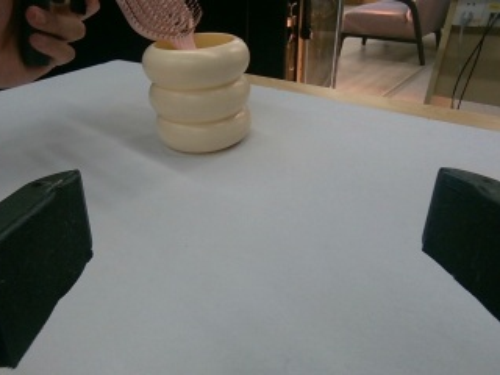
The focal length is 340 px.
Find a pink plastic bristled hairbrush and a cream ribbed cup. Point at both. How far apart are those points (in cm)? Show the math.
Pink plastic bristled hairbrush: at (164, 19), depth ≈ 31.6 cm
Cream ribbed cup: at (202, 88), depth ≈ 30.4 cm
Difference in the image plane ≈ 7.7 cm
Depth difference = 31.6 - 30.4 = 1.2 cm
Straight-line distance = √(difference in the image plane² + depth difference²) = √(7.7² + 1.2²) = 7.8 cm
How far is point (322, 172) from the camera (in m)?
0.30
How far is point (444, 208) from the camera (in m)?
0.08
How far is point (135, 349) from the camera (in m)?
0.17
